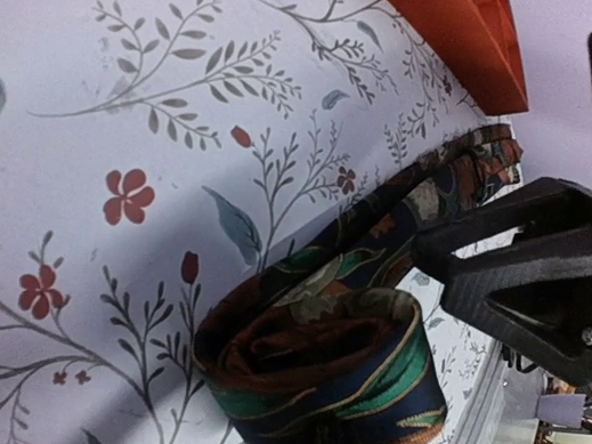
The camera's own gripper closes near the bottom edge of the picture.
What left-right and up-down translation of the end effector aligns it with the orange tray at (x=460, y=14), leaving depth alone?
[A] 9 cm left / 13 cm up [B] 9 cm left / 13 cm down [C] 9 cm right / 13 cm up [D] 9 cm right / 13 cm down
[C]
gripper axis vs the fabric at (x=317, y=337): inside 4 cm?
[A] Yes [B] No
[A]
